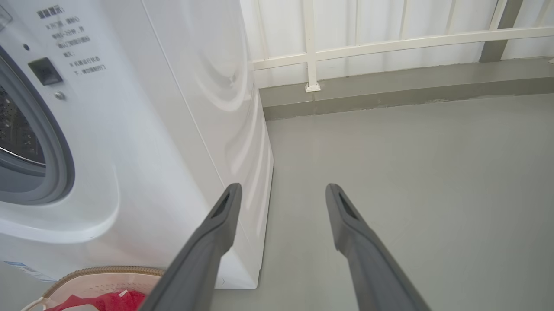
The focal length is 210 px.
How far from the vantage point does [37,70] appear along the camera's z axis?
180mm

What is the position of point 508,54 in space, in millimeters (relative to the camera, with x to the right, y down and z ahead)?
(1165, -587, 986)

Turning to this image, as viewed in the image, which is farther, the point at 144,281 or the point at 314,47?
the point at 314,47

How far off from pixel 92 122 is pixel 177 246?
211mm

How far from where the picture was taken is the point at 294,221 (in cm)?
58.4

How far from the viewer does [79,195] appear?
0.977 ft

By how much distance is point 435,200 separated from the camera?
55.7 cm

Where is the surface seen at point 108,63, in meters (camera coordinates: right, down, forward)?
(-0.123, -0.081, 0.156)

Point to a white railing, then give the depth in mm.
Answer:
(312,47), 973 mm

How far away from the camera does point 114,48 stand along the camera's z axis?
15.0 centimetres

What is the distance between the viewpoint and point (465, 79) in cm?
91.3

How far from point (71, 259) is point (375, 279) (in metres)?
0.549

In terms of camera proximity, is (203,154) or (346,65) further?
(346,65)

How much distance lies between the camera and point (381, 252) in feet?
0.225

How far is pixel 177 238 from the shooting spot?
12.26 inches

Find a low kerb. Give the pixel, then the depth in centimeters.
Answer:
[389, 90], 94.6 centimeters

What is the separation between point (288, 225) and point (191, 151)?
0.402m

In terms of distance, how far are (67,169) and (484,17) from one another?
1513 mm
